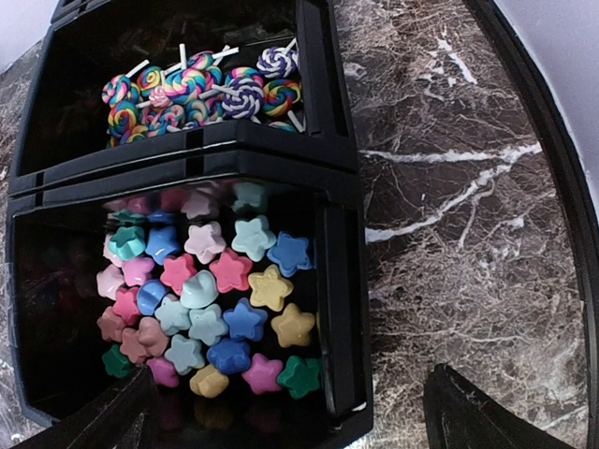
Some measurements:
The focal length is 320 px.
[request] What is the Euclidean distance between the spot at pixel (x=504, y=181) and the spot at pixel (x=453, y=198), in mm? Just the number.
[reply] 36
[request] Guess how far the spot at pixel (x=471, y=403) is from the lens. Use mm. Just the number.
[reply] 66
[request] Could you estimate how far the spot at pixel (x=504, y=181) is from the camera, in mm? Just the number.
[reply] 156
